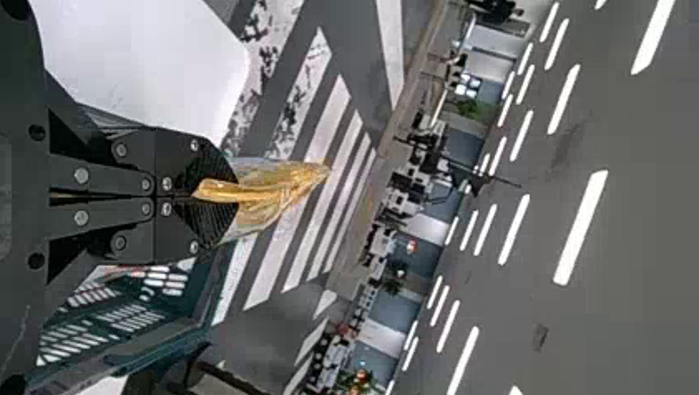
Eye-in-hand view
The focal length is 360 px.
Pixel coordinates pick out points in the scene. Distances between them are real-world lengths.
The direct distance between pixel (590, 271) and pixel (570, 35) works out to six hundred fifty-six centimetres.
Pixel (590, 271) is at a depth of three hundred twenty-five centimetres.
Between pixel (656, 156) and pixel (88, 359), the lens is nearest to pixel (88, 359).
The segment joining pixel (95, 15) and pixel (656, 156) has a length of three hundred eighty-three centimetres.
